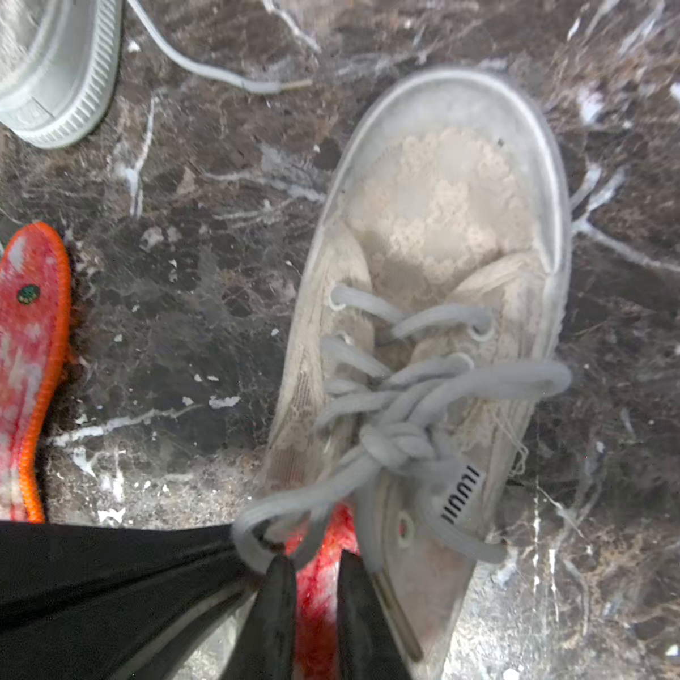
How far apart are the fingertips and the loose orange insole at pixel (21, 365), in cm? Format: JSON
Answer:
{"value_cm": 22}
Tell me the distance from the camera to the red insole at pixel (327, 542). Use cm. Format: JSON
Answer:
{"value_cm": 11}
